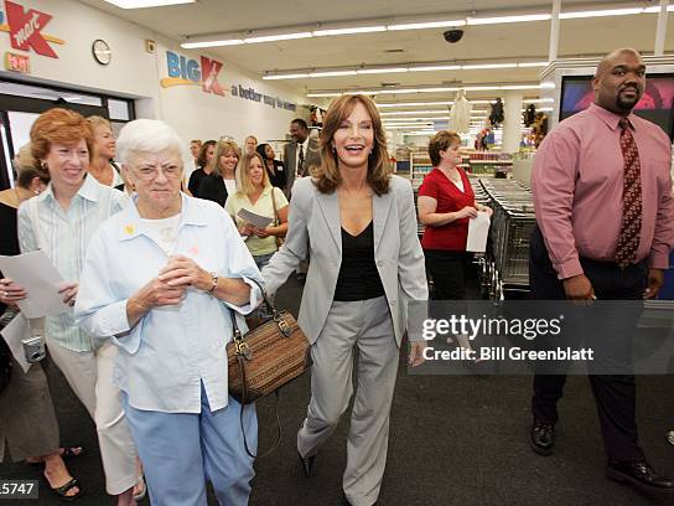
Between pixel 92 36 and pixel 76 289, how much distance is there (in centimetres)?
718

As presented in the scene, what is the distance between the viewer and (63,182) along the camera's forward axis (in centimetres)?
179

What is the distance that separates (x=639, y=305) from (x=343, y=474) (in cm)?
167

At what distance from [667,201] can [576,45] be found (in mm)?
9969

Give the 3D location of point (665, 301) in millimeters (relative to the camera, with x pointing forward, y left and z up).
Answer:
(3969, -2998, -447)

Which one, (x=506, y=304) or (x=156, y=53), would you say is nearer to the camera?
(x=506, y=304)

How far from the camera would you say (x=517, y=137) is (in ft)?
53.8

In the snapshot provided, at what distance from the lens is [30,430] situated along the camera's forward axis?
2.15 meters

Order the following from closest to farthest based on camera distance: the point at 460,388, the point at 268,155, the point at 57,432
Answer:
the point at 57,432 < the point at 460,388 < the point at 268,155

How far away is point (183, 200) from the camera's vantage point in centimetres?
145

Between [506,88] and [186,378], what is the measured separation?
53.9 ft

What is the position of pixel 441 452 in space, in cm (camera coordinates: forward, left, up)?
(240, -58, -109)

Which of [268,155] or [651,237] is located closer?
[651,237]

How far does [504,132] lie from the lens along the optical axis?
16699mm

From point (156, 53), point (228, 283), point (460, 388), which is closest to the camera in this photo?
point (228, 283)

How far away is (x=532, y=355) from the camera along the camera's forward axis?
141 inches

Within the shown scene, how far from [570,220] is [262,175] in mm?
2219

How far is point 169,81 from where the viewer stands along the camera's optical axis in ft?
30.0

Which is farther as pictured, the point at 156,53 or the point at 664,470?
the point at 156,53

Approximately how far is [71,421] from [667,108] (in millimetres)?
5783

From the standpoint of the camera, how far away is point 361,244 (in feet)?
5.85

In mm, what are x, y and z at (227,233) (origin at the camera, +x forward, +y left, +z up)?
(1496, 374, 65)

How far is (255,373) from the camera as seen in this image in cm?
143
